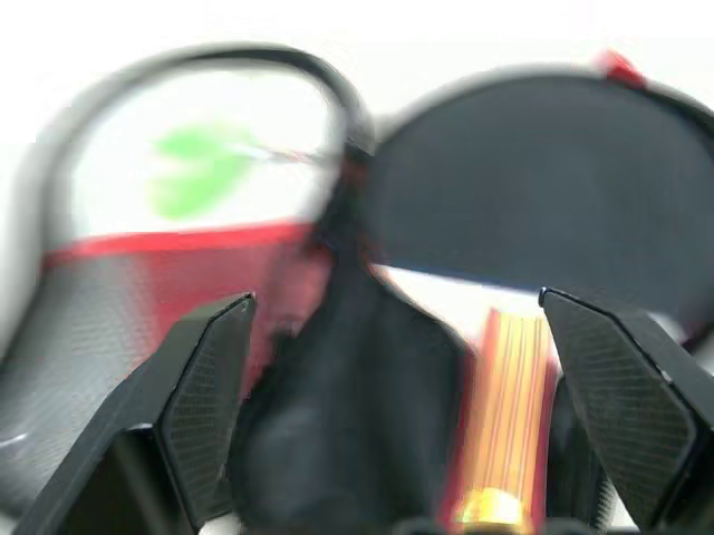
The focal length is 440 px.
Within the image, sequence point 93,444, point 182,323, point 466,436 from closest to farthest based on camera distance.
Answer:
1. point 93,444
2. point 182,323
3. point 466,436

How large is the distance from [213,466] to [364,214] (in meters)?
0.161

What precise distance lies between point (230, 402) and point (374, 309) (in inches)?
4.28

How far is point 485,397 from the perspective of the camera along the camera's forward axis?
163 millimetres

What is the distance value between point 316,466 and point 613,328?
11.8 centimetres

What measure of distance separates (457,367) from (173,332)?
0.126m

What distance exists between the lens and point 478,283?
196 mm

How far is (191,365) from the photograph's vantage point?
0.070 meters

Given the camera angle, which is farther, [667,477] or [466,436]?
[466,436]

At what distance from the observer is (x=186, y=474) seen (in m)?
0.067

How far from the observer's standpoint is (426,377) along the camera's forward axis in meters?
0.173

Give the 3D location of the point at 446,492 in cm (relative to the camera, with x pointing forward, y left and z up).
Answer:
(15.0, -3.3, -7.7)

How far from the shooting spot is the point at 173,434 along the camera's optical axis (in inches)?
2.49

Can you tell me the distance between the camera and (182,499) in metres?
0.066

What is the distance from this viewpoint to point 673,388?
0.064 m

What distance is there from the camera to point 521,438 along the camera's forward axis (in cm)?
15.3

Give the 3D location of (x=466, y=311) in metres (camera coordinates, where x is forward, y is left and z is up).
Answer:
(0.189, -0.050, -0.019)

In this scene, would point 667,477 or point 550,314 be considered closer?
point 667,477

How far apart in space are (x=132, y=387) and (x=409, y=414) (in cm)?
12.0

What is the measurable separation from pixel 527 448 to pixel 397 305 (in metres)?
0.074

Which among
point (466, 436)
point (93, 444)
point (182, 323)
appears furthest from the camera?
point (466, 436)

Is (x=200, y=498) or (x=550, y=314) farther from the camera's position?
(x=550, y=314)

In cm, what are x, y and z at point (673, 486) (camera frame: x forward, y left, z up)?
(6.4, -4.7, -3.2)
